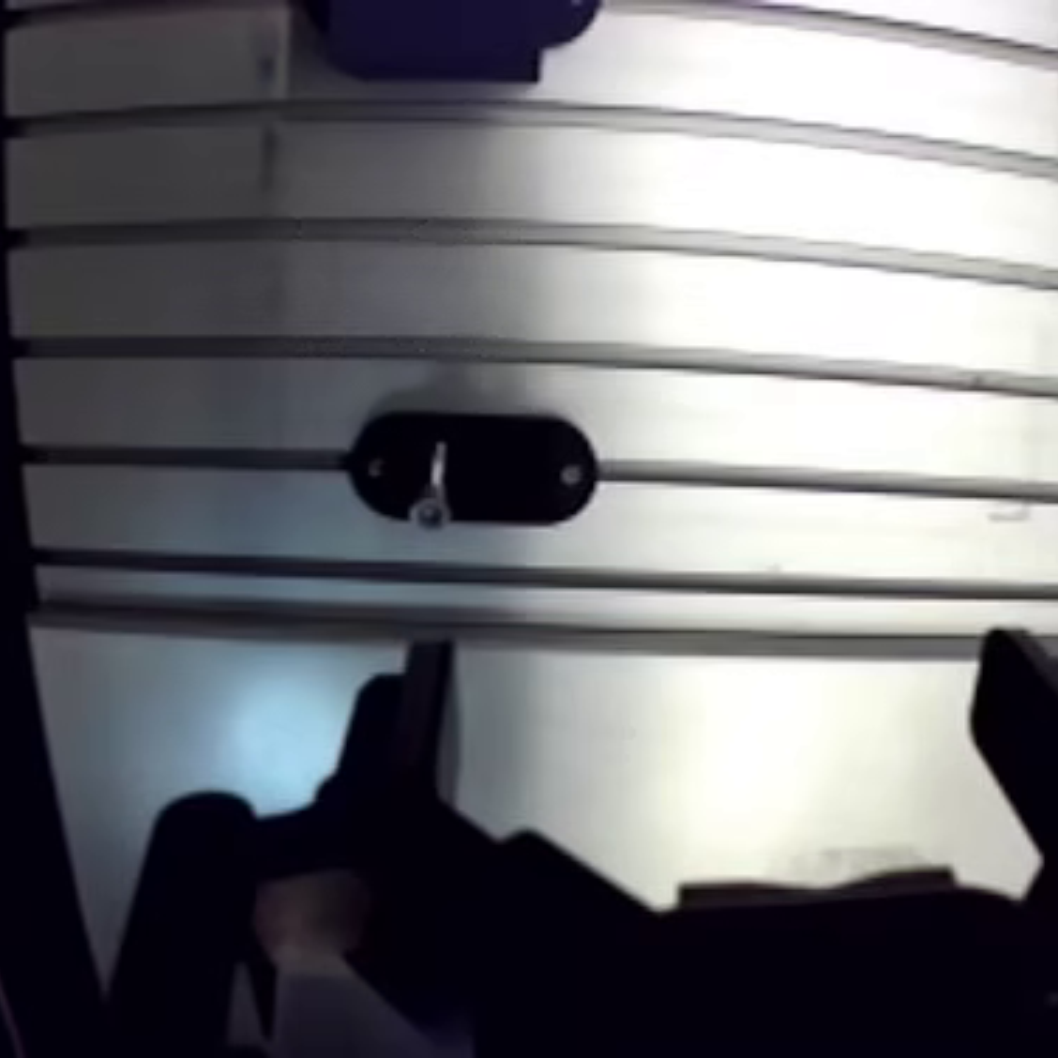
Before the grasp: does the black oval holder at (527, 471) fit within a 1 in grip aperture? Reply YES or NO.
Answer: NO
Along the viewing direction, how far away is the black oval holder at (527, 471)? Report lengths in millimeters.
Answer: Estimated at 451 mm.
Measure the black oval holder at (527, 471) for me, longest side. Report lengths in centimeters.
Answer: It's 10.7 cm long.
